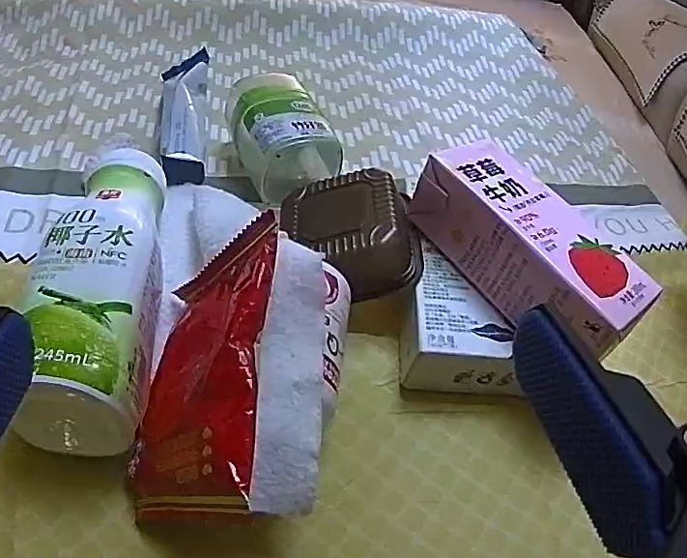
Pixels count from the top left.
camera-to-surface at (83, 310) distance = 0.19m
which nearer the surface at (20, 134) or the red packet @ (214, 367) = the red packet @ (214, 367)
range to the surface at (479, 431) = 0.26m
